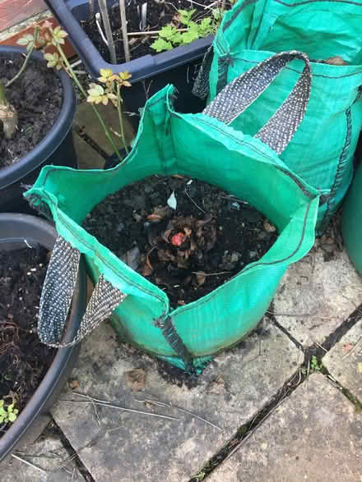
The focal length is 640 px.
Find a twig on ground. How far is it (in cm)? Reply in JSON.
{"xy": [116, 406], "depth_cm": 107.1}
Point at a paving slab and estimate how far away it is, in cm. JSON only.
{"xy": [163, 436], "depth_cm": 105.3}
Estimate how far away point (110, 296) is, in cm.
82.4
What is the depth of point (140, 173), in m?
1.063
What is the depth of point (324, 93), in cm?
92.4
